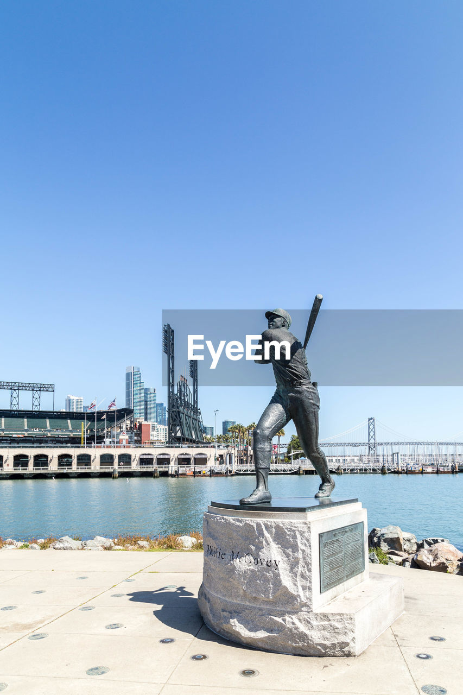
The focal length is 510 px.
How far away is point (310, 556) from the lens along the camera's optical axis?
5.59 metres

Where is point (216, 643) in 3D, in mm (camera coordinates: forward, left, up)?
(5750, 172, -3352)

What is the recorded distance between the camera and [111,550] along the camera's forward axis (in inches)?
507

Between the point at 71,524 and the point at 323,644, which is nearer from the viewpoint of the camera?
the point at 323,644

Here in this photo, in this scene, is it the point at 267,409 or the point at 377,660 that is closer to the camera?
the point at 377,660

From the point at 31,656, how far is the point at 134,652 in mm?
1090

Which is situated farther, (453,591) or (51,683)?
(453,591)

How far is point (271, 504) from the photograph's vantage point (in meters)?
6.41

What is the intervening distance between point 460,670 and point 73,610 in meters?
4.96

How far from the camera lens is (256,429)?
6949 mm

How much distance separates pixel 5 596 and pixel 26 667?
3.24 m

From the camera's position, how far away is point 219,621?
235 inches

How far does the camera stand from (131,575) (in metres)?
9.42

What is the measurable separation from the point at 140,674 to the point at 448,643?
11.1 feet

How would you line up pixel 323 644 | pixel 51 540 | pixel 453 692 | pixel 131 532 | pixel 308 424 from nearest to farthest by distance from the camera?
pixel 453 692 → pixel 323 644 → pixel 308 424 → pixel 51 540 → pixel 131 532

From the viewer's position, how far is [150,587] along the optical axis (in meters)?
8.45

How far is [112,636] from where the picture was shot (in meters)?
5.95

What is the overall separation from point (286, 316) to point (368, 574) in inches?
155

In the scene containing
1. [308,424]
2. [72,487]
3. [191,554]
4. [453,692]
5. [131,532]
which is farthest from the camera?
[72,487]

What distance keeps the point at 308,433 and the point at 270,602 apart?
2.32 meters

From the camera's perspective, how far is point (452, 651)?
17.7ft

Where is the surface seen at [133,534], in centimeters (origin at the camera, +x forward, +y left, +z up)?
(2320, 449, -854)

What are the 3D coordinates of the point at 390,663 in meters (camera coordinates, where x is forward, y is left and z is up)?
(5.12, -1.60, -3.18)
